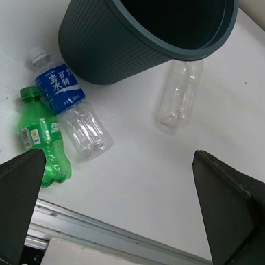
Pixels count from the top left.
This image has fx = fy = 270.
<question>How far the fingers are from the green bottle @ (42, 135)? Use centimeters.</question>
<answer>28.5 cm</answer>
